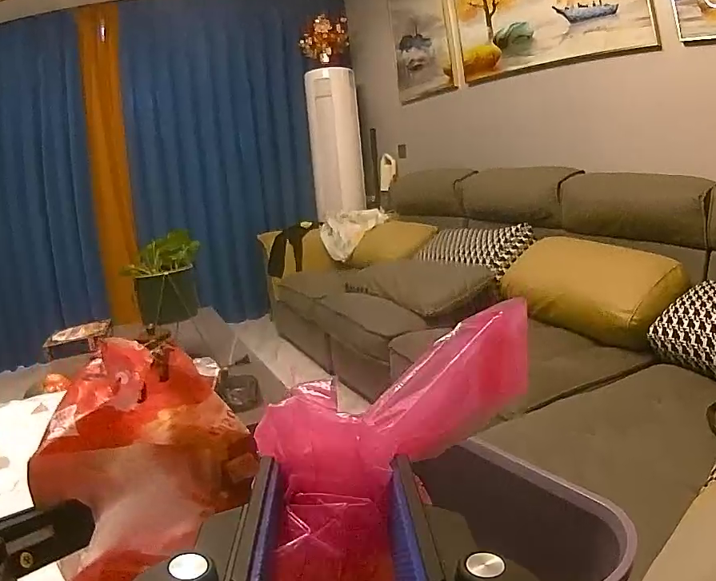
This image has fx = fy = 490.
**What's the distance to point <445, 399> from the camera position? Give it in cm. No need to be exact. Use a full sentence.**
Point <445, 399> sits 13 cm from the camera.

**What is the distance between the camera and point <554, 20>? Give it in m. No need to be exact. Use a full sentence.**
Point <554, 20> has a depth from the camera of 1.83 m.

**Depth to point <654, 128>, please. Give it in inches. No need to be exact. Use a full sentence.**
Relative to the camera, point <654, 128> sits at a depth of 61 in.

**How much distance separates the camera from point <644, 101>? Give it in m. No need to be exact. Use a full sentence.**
The camera is separated from point <644, 101> by 1.55 m.

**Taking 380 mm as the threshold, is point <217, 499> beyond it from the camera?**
no

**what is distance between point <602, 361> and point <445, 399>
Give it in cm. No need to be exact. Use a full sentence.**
Point <602, 361> and point <445, 399> sit about 127 cm from each other.

